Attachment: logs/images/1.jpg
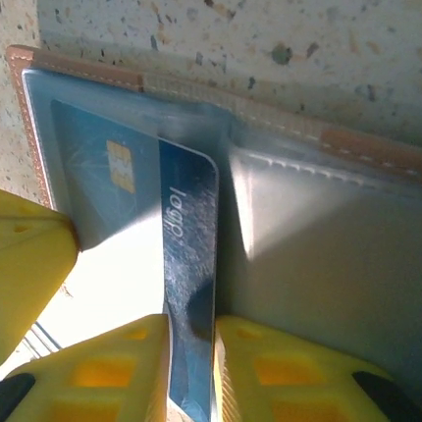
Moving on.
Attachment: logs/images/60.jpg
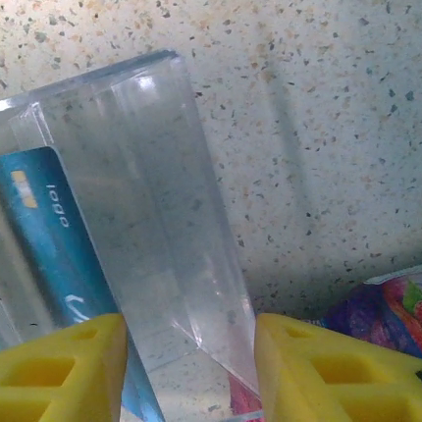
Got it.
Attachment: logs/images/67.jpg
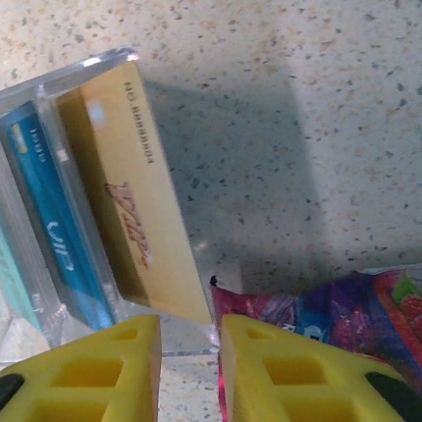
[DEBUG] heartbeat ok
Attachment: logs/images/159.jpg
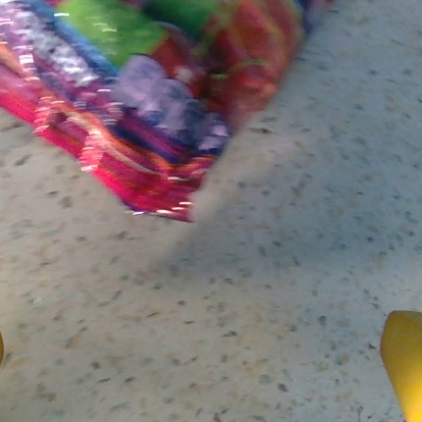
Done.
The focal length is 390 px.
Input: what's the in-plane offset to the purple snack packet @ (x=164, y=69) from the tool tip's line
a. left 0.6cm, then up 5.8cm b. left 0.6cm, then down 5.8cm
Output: a
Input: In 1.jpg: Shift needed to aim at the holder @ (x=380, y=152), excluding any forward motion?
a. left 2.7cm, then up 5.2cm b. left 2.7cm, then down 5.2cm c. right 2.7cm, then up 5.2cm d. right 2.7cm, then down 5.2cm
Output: c
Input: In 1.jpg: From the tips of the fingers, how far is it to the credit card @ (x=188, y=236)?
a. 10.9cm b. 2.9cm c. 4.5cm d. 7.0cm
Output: b
